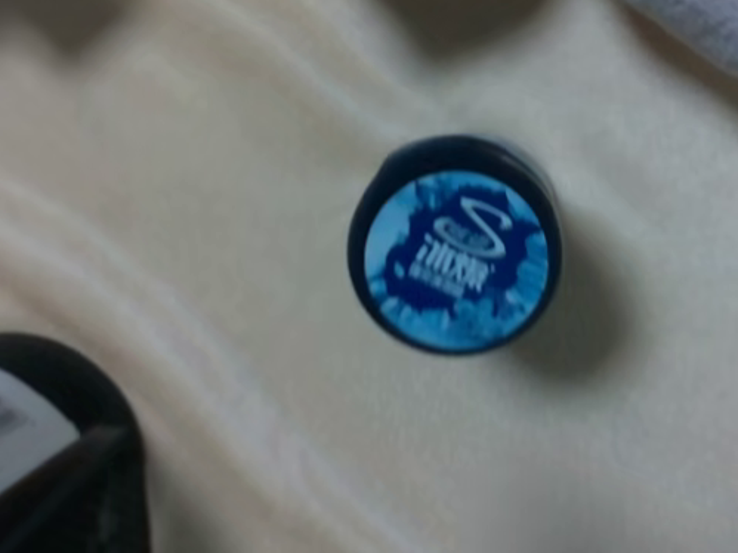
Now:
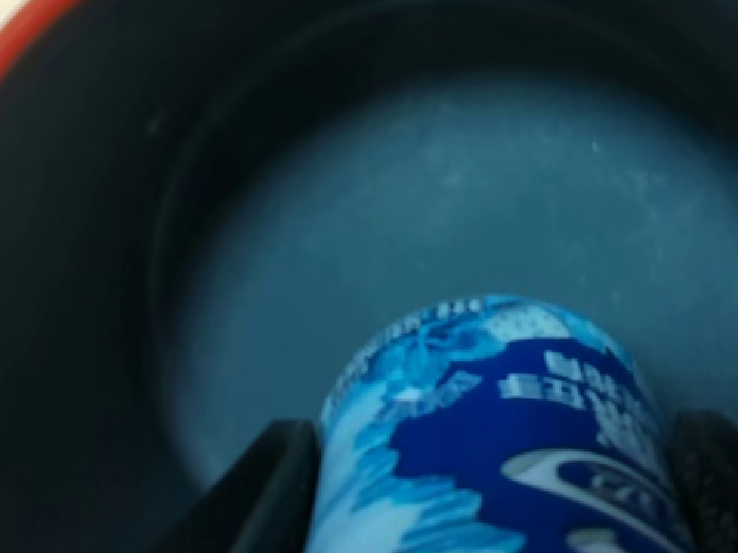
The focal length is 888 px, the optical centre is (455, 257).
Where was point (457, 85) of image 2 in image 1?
out of view
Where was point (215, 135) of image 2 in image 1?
out of view
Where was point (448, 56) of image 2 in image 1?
out of view
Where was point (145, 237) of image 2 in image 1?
out of view
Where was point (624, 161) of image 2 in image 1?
out of view
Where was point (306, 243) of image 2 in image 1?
out of view
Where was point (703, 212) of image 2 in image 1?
out of view
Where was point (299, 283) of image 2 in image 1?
out of view
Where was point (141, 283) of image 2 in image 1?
out of view
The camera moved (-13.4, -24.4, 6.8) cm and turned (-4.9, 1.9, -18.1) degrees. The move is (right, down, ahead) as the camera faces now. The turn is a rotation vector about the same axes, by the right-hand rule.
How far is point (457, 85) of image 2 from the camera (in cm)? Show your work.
In image 1: out of view, so can't triangulate
Estimated depth ≈ 16.9 cm
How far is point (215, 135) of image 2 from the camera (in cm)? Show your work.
In image 1: out of view, so can't triangulate
Estimated depth ≈ 17.0 cm
